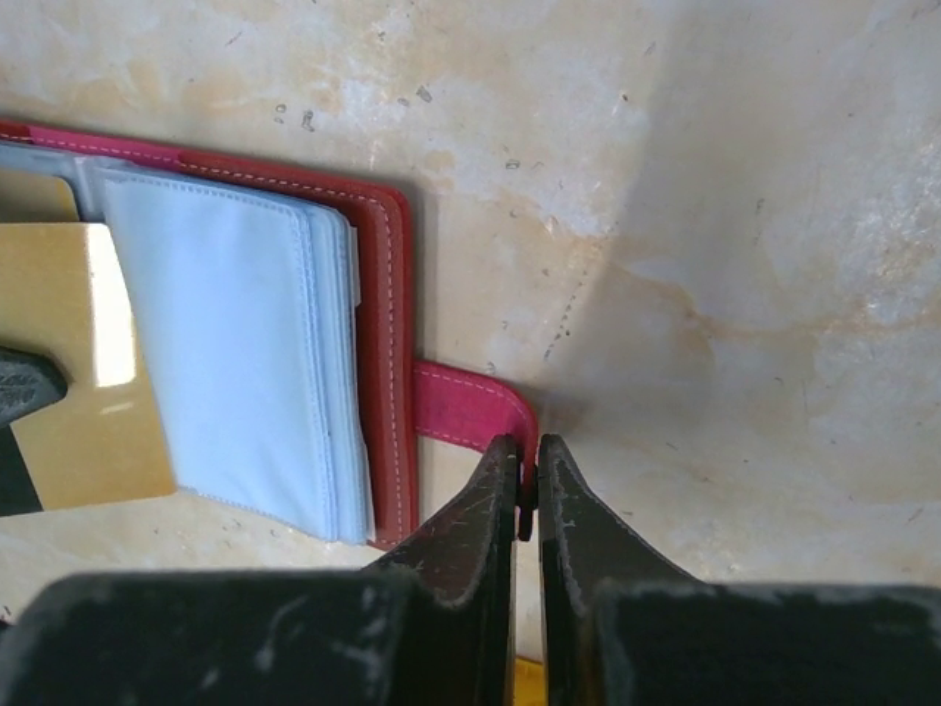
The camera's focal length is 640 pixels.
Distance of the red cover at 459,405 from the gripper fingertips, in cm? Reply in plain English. I'd put it at 2.1 cm.
